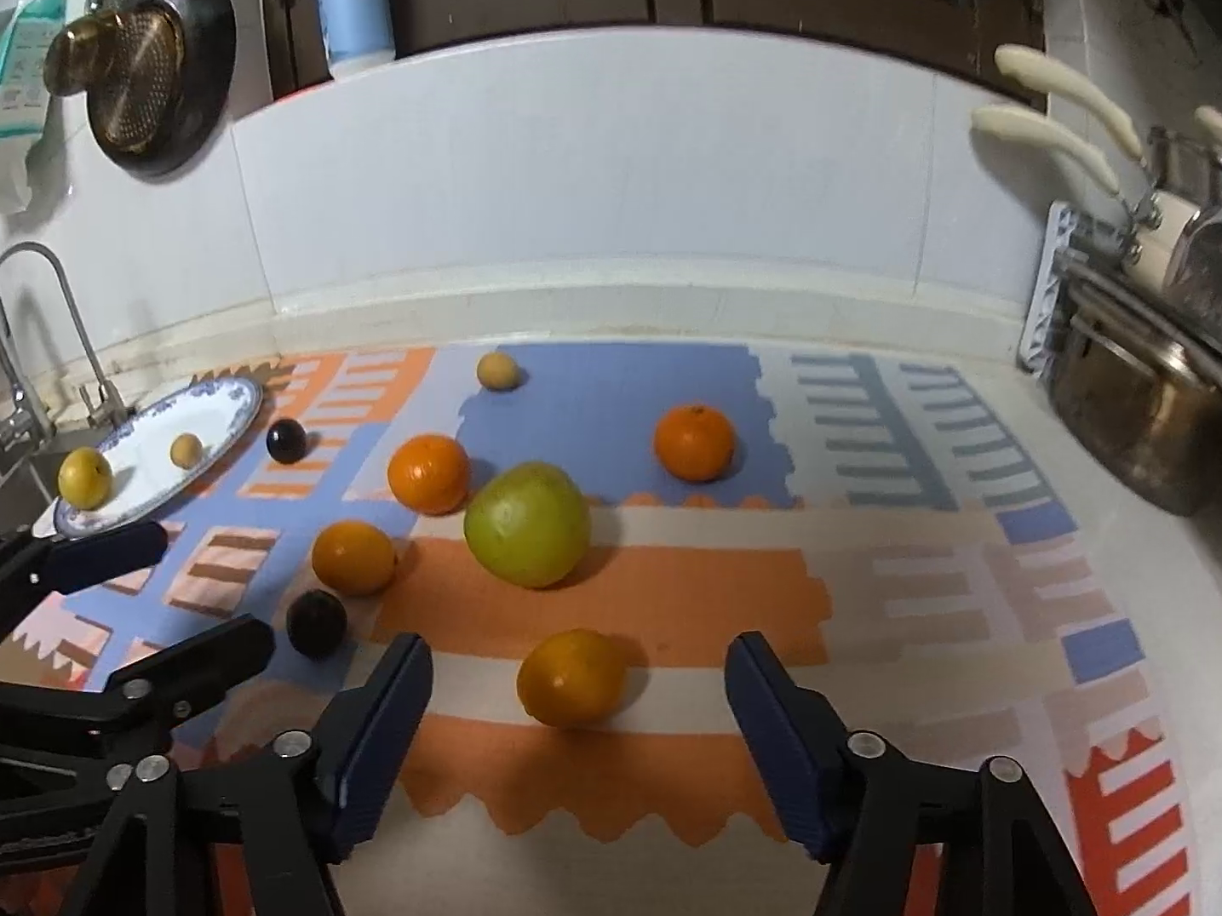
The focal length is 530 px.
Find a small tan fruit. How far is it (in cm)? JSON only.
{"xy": [185, 450], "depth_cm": 29.7}
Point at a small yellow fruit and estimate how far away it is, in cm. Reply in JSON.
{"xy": [496, 369], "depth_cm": 33.4}
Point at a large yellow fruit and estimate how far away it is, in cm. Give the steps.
Position in the image: (525, 527)
Edge pixels: (493, 479), (566, 576)
Size in pixels = sqrt((566 - 493)^2 + (576 - 479)^2) = 121 px
True size ≈ 4.6 cm
Distance = focal length * true size / size in pixels = 530 * 4.6 / 121 = 20.1 cm
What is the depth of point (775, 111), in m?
0.287
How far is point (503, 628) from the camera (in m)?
0.200
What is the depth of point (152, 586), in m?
0.222
